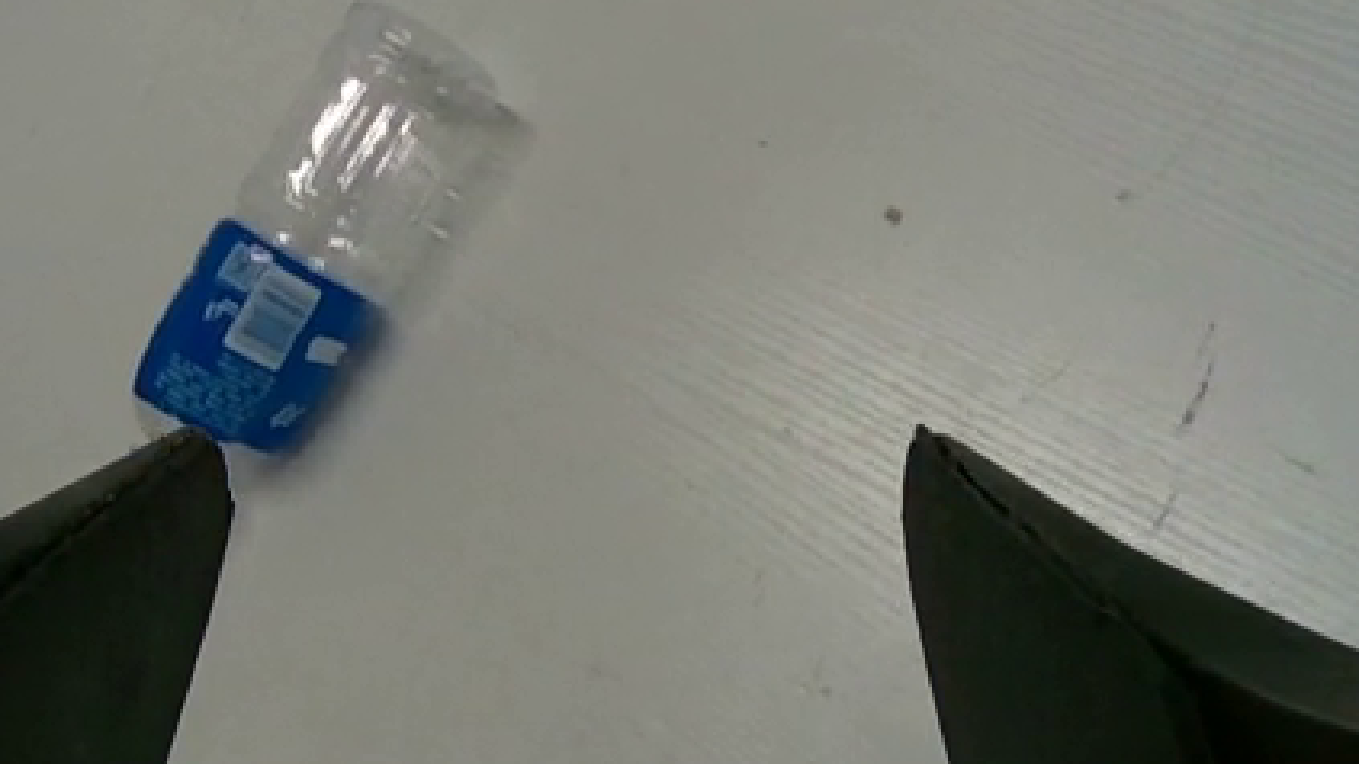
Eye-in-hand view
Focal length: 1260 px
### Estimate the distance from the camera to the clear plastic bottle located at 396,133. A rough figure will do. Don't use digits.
fifty centimetres

